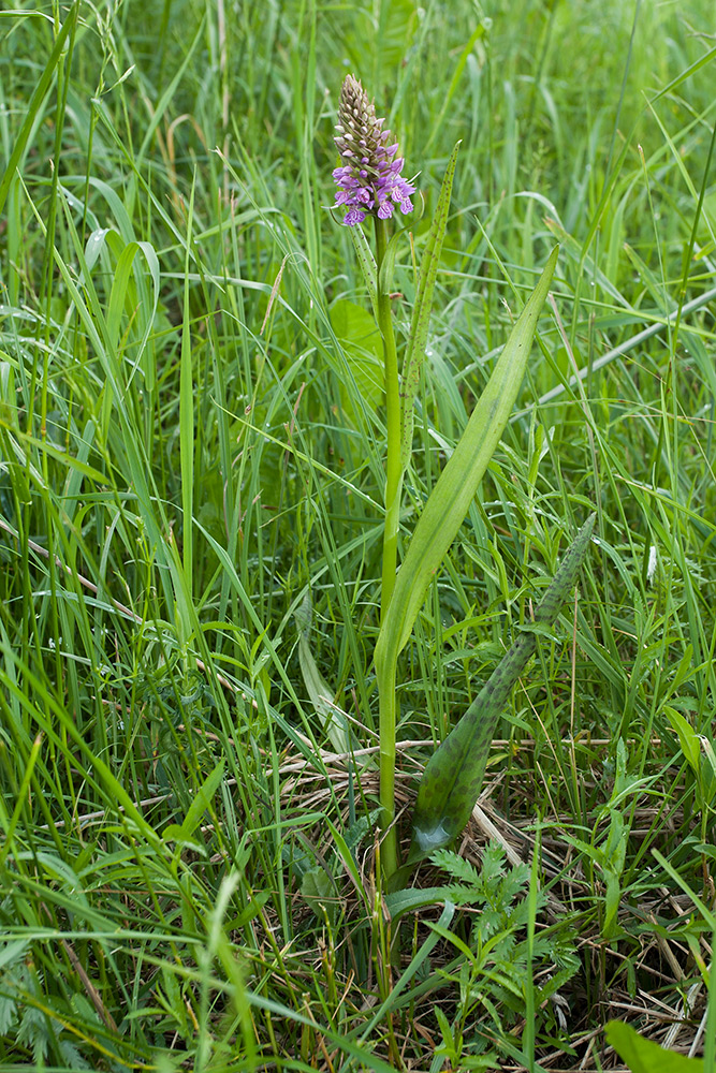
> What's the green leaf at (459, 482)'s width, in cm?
2.1 cm
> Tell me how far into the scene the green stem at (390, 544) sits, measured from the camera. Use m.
Its depth is about 0.657 m.
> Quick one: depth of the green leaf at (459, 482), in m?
That's 0.634 m.
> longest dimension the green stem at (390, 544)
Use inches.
Best guess, 14.6 in.
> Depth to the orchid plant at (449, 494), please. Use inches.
It's 25.0 in away.
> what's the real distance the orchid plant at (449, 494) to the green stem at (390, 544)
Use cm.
approx 4.8 cm
